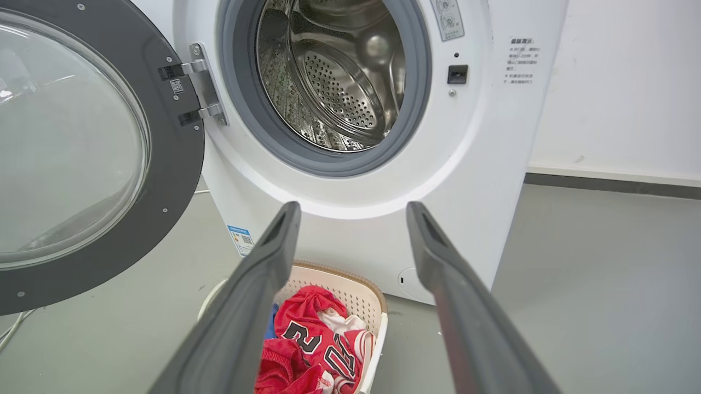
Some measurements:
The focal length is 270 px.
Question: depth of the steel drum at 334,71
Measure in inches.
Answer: 30.1 inches, roughly.

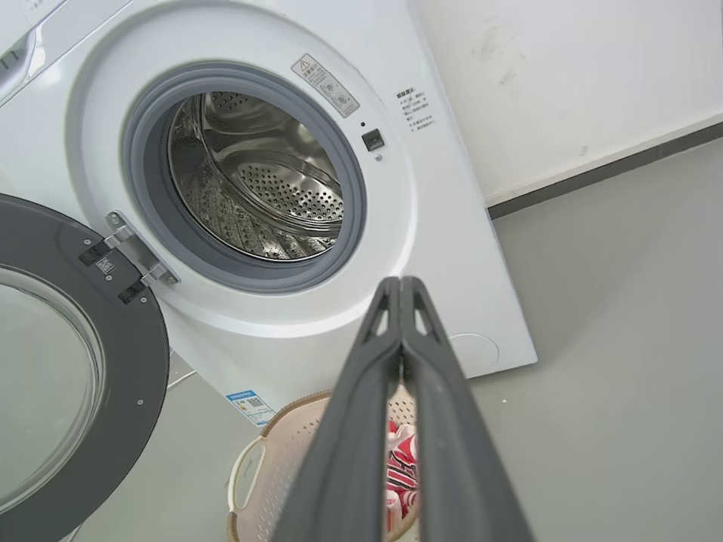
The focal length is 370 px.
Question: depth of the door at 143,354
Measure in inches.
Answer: 23.1 inches, roughly.

